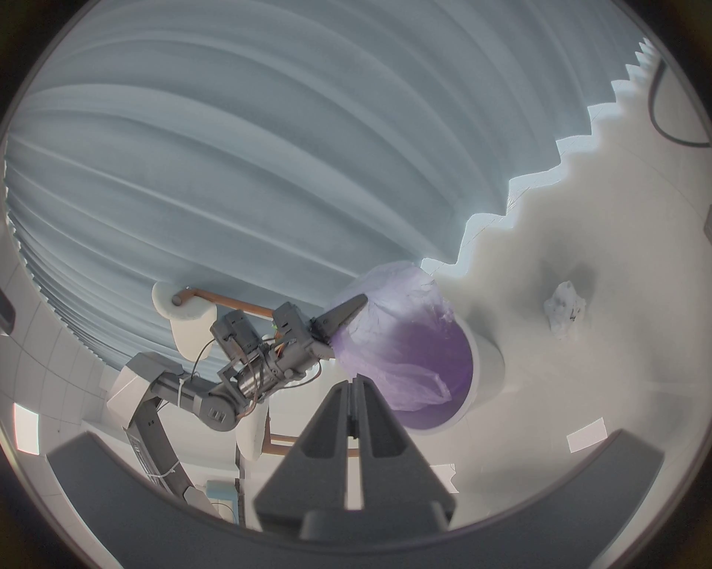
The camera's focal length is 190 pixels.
i need the depth for the point at [250, 253]
Give it in meters.
Answer:
approx. 0.536 m
Quick one: depth of the point at [343, 117] (meters)?
Answer:
approx. 0.324 m
The point at [230, 396] is how far from the camera (meters)?
Answer:
approx. 0.215 m
